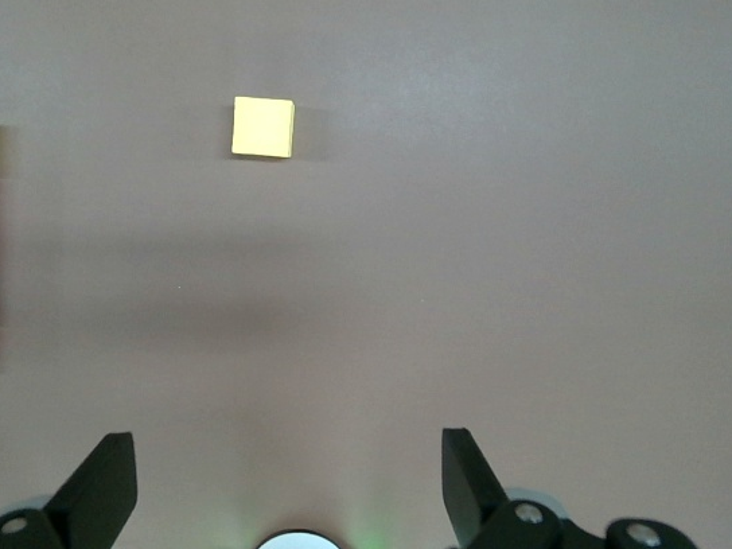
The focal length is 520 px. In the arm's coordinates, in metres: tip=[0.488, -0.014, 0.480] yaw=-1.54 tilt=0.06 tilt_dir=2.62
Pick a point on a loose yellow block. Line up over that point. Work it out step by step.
Loose yellow block: at (263, 127)
Going straight down, the gripper lands at: (324, 231)
Gap right in the picture: about -0.063 m
Gap up in the picture: about 0.122 m
Picture right, in the arm's axes = (cos(yaw), sin(yaw)) = (cos(-1.54), sin(-1.54)) = (0.031, -1.000)
Picture up, in the arm's axes = (-sin(yaw), cos(yaw)) = (1.000, 0.031)
Move = gap right * picture right + gap up * picture up = -0.063 * (0.031, -1.000) + 0.122 * (1.000, 0.031) = (0.120, 0.067) m
New position = tip + move = (0.488, -0.014) + (0.120, 0.067) = (0.608, 0.053) m
Distance to move = sqrt(0.120^2 + 0.067^2) = 0.137 m
Lined up already (within 0.02 m)? 0.137 >= 0.02, so no
